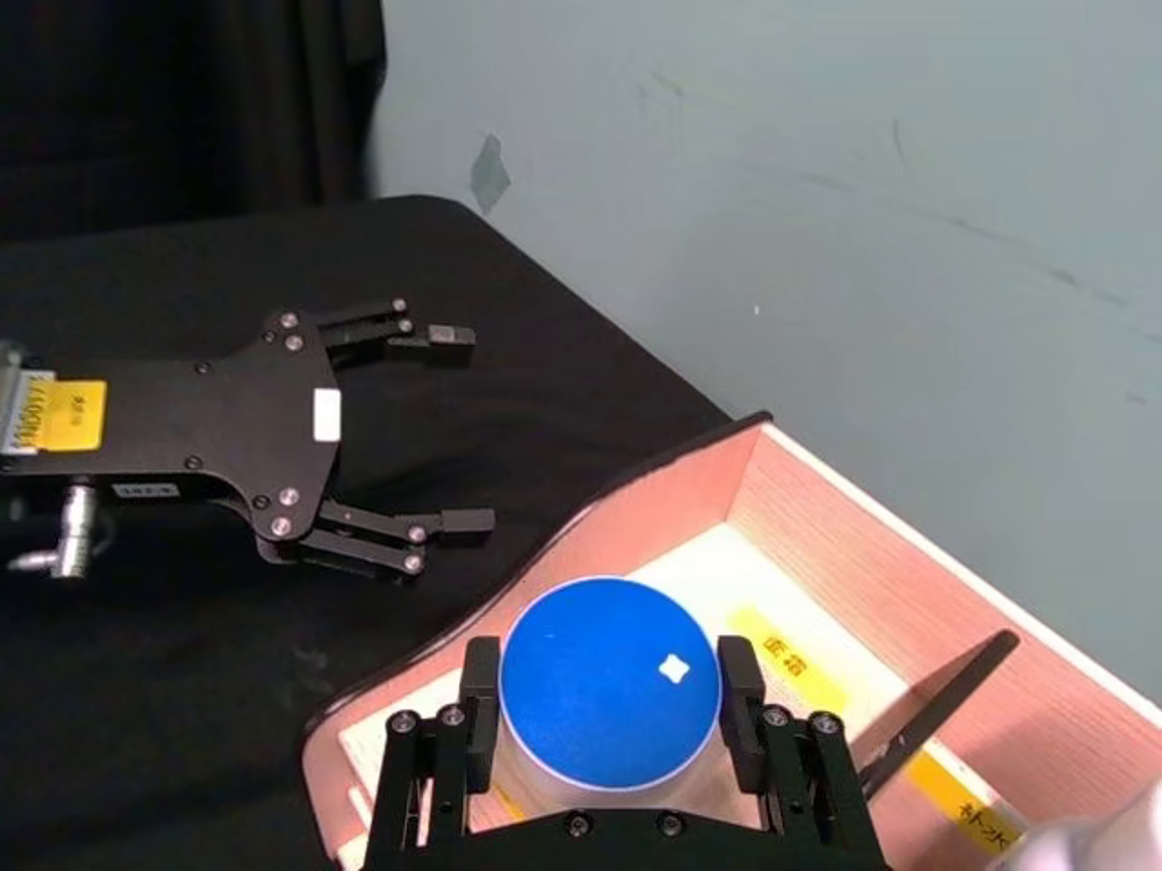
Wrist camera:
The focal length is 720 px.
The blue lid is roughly 5 cm across.
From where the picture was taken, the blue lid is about 15 cm away.
